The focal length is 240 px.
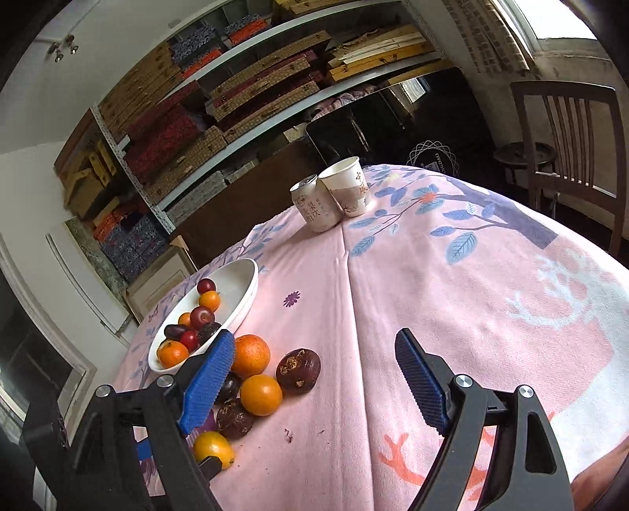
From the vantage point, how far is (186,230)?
1186 mm

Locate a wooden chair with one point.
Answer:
[570,137]

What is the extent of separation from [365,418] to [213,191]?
4.225 feet

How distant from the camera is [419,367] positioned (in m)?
0.08

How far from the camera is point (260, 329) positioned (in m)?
0.29

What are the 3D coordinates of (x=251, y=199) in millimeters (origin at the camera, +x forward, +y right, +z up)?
(1153, -326, 342)

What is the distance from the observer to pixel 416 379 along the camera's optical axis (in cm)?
8.4

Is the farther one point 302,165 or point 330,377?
point 302,165

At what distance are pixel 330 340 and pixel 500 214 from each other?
0.714 feet

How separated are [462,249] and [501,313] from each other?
80 millimetres

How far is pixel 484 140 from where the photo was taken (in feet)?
3.18

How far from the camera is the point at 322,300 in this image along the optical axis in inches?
10.76

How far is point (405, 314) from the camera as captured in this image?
0.628 feet

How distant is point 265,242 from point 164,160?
898 mm

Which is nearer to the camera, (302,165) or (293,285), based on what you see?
(293,285)

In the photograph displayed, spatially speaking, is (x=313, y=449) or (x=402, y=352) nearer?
(x=402, y=352)

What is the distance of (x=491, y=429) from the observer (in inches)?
3.45

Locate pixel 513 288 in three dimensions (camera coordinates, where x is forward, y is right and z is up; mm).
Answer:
(141, 152, -16)
